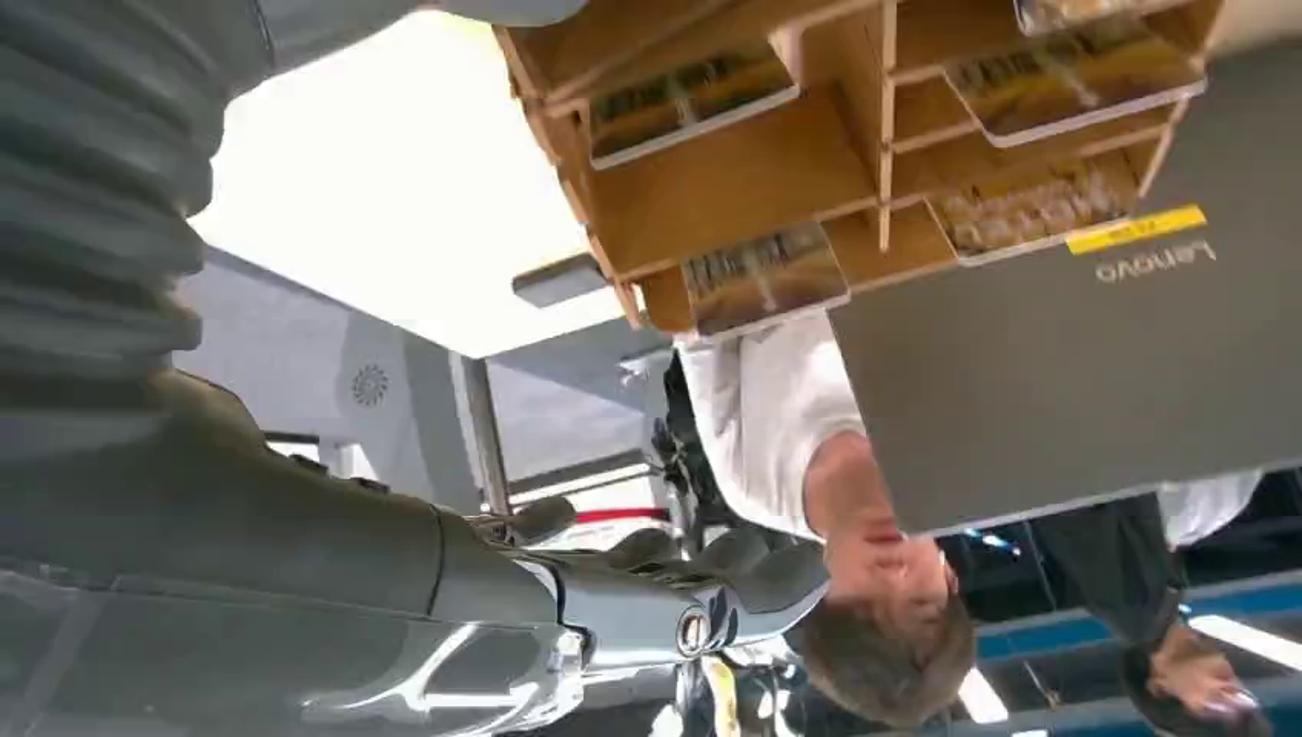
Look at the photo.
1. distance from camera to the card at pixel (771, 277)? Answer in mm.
About 241 millimeters from the camera.
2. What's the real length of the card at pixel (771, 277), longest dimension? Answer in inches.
2.1 inches end to end.
